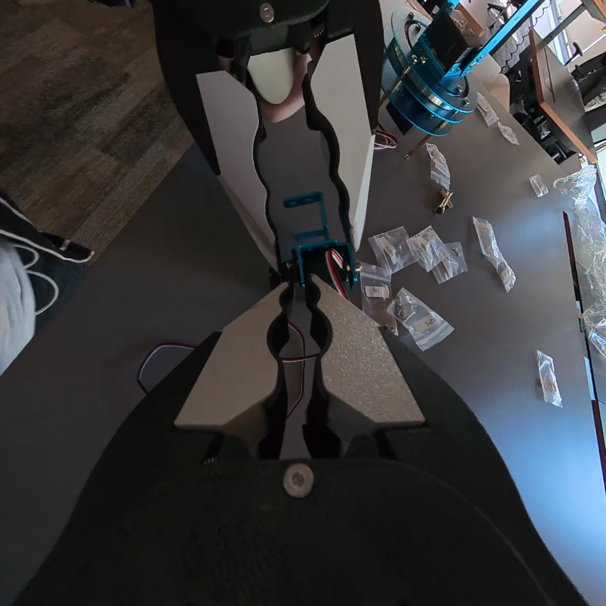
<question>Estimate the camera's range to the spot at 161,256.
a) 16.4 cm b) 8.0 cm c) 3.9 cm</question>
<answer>a)</answer>
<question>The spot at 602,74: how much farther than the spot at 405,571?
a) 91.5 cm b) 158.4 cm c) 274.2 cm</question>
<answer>c)</answer>
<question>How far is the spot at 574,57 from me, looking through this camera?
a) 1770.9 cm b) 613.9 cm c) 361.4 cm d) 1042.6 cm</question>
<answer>c)</answer>
